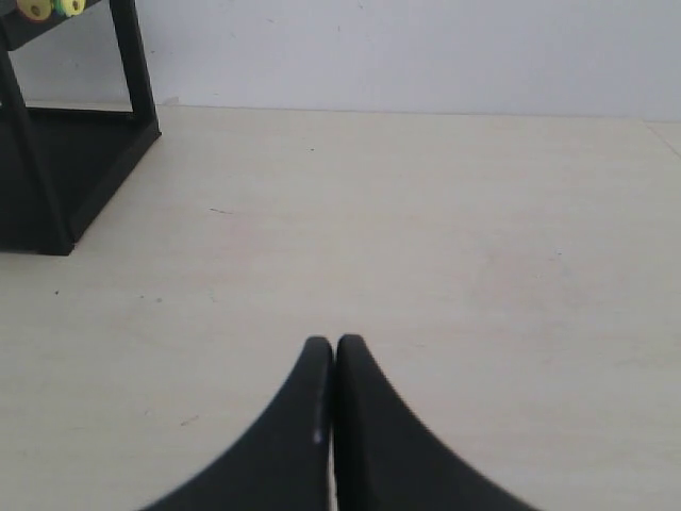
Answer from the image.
i need the depth for the surface at [602, 210]
Reply in plain English. -> The surface at [602, 210] sits 484 mm from the camera.
Compute the depth of the surface at [628, 372] in camera coordinates. Reply in plain English. -> Looking through the camera, the surface at [628, 372] is about 331 mm away.
Estimate the camera's range to the surface at [162, 177]. Reply in plain English. -> From where the picture was taken, the surface at [162, 177] is about 525 mm away.
Depth difference? the surface at [139, 254] vs. the surface at [79, 482]. Reply in plain English. -> The surface at [139, 254] sits deeper in the scene than the surface at [79, 482], by 152 mm.
Could you estimate how far the surface at [82, 278] is from the camera? Reply in plain English. -> The camera sees the surface at [82, 278] at a depth of 398 mm.
